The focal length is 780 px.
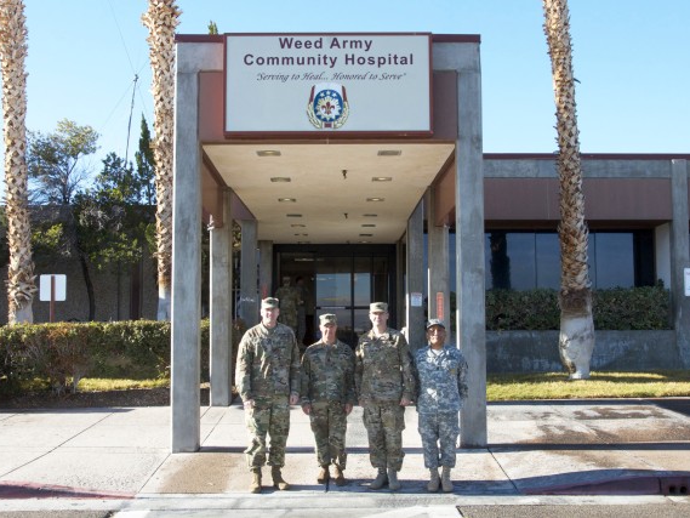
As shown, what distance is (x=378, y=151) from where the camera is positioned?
35.5ft

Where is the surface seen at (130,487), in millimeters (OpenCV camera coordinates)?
(-2239, 2378, 8090)

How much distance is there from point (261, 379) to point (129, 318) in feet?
64.2

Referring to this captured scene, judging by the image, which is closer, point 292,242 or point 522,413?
point 522,413

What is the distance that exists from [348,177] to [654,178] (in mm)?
9985

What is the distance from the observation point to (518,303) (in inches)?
753

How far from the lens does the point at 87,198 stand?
26129 millimetres

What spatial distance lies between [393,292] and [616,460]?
1385 centimetres

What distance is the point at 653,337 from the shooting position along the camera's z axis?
741 inches

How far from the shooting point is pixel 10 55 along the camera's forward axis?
17.7 meters

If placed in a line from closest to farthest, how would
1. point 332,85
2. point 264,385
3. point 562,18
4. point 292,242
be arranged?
point 264,385
point 332,85
point 562,18
point 292,242

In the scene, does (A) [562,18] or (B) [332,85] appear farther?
(A) [562,18]

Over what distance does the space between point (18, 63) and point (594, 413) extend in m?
14.5

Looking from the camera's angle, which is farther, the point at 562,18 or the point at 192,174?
the point at 562,18

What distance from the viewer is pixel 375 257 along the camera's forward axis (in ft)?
77.2

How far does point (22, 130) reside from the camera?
58.3 ft

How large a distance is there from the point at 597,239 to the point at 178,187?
558 inches

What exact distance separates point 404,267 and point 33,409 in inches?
453

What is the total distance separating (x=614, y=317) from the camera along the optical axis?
63.1ft

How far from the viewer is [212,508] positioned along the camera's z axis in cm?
747

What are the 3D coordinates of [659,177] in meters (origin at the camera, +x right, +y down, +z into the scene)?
(7.75, -2.01, 19.25)

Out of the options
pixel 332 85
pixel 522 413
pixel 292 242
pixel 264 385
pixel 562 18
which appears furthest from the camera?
pixel 292 242

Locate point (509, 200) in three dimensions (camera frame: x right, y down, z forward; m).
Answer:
(4.07, -1.44, 19.24)
